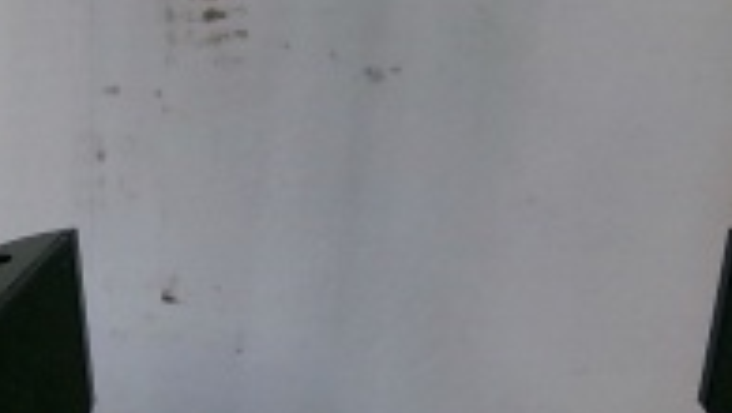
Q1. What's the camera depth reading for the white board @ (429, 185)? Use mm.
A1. 376 millimeters.

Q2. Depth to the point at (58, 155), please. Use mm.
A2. 392 millimeters.

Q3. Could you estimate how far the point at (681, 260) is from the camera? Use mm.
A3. 367 millimeters.

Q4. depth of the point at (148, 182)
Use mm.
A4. 389 millimeters.

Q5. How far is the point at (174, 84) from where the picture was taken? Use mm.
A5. 385 millimeters.

